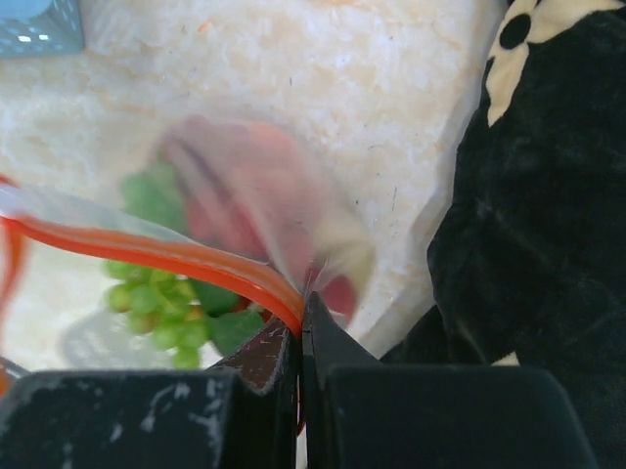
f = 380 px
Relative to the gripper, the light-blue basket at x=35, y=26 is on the left.
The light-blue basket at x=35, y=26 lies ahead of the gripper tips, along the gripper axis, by 7.8 in.
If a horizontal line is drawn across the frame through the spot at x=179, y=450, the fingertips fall above it.
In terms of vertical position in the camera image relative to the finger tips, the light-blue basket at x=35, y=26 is further up.
